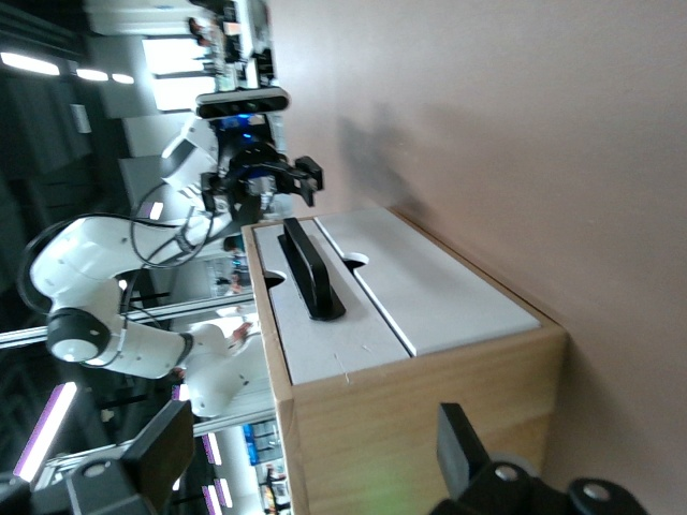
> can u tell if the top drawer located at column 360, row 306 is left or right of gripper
Right
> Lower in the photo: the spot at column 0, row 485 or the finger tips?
The spot at column 0, row 485
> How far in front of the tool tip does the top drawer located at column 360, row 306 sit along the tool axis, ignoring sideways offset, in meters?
Approximately 0.169 meters
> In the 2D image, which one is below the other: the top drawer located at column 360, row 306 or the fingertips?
The fingertips
